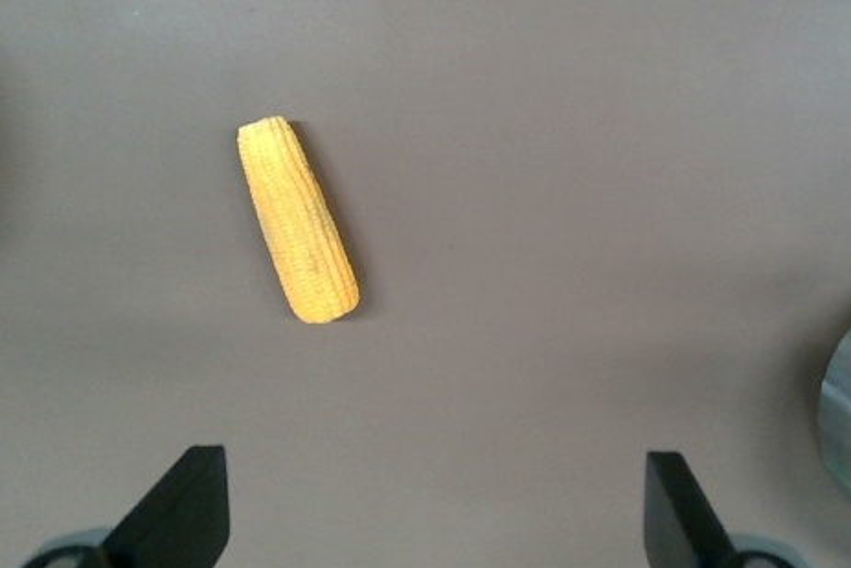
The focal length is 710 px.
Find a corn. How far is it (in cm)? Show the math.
Location: (311, 261)
Endpoints: (258, 122), (332, 319)
Size in pixels = √((332 - 258)² + (319 - 122)²) = 210 px
True size ≈ 14.9 cm
Distance = focal length · true size / size in pixels = 710 · 14.9 / 210 = 50.4 cm
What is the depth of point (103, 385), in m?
0.568
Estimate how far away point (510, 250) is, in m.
0.550
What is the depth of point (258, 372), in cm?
56.6
